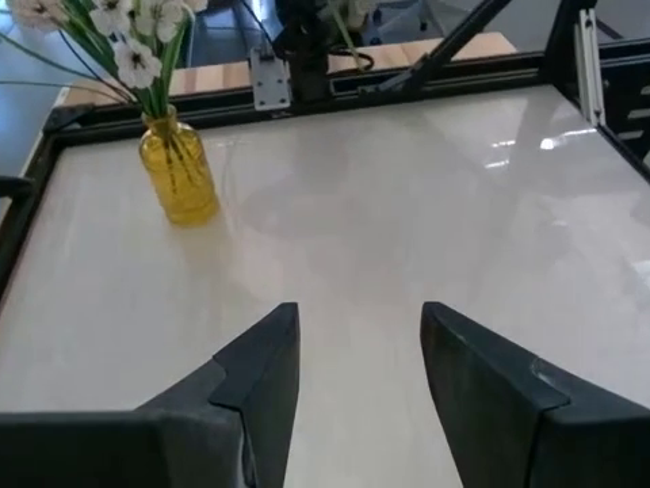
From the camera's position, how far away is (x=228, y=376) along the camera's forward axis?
0.224 ft

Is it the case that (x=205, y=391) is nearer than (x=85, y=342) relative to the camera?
Yes

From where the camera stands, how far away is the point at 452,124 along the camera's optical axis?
0.611 m

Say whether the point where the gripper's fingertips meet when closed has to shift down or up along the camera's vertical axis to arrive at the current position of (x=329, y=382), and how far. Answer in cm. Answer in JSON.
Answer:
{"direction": "down", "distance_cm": 9.9}

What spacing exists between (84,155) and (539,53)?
696 mm

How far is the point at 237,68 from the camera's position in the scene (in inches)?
28.67

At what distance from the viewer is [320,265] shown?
1.505 ft

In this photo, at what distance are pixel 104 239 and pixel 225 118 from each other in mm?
242

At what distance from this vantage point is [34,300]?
0.440 metres

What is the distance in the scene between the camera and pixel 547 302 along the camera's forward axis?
41.8 centimetres

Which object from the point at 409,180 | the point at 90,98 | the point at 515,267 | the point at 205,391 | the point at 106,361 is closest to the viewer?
the point at 205,391

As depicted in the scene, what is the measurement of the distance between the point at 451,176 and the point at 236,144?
0.946ft

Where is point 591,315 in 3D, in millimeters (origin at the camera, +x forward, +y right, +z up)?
(407, 247, -66)

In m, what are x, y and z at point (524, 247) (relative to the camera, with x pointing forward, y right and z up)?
(0.463, 0.210, -0.004)

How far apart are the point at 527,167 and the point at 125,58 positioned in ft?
1.520

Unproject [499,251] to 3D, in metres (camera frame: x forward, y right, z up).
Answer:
(0.461, 0.182, -0.008)

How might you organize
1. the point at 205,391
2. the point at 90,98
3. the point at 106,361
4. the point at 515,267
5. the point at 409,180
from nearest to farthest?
the point at 205,391 < the point at 106,361 < the point at 515,267 < the point at 409,180 < the point at 90,98

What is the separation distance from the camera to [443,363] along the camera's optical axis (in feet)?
0.297

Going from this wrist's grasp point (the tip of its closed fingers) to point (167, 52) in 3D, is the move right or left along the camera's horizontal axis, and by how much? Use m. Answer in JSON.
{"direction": "left", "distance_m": 0.131}

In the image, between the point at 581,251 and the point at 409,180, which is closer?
the point at 581,251

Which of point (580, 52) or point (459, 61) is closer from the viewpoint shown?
point (580, 52)

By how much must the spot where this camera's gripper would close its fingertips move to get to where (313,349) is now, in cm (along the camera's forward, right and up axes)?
(28.6, -1.9, -7.5)

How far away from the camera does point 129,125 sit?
2.019 feet

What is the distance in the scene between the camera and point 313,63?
0.586 meters

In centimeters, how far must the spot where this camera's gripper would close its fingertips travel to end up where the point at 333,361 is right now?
29.0

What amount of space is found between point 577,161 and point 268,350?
1.922 ft

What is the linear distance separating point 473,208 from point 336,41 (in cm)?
27.9
